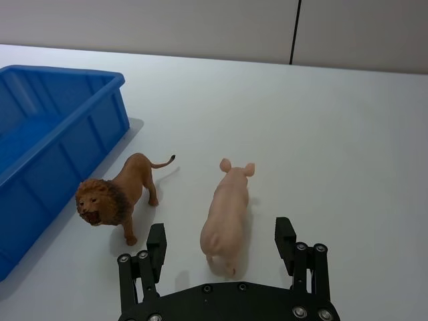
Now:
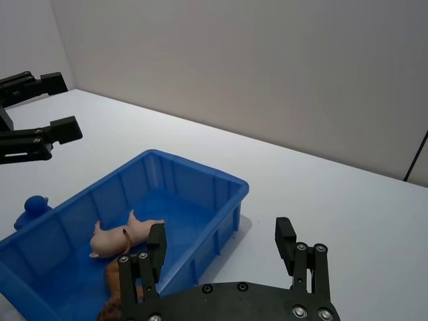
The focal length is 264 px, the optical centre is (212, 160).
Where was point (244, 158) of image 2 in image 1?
[136, 72]
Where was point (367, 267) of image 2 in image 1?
[254, 132]
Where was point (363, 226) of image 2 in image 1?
[252, 103]
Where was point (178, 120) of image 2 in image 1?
[61, 51]
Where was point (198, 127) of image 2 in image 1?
[84, 54]
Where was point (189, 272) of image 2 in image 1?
[64, 166]
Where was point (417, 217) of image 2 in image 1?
[298, 87]
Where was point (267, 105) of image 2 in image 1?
[148, 11]
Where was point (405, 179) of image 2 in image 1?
[290, 62]
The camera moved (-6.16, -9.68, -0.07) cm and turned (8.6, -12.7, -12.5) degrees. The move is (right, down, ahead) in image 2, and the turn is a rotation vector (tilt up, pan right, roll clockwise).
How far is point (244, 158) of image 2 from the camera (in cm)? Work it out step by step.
Match in image 1: (136, 72)
Lens distortion: small
With the camera's turn undone = (136, 72) rotated by (-8.6, 12.7, 12.5) degrees = (213, 109)
Disparity in y = 109 - 158 = -49 px
Pixels from centre = 109 - 160 = -51 px
Depth = (focal length * move down - pixels from centre * move ahead) / disparity = (264 * (-9.68) - (-51) * (-0.07)) / (-49) = (-2555.52 - 3.57) / (-49) = -2559.09 / (-49) = 52.2 cm
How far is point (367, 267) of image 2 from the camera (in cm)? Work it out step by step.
Match in image 1: (254, 132)
Lens distortion: small
With the camera's turn undone = (254, 132) rotated by (-8.6, 12.7, 12.5) degrees = (318, 188)
Disparity in y = 188 - 267 = -79 px
Pixels from centre = 188 - 160 = 28 px
Depth = (focal length * move down - pixels from centre * move ahead) / disparity = (264 * (-9.68) - 28 * (-0.07)) / (-79) = (-2555.52 - (-1.96)) / (-79) = -2553.56 / (-79) = 32.3 cm
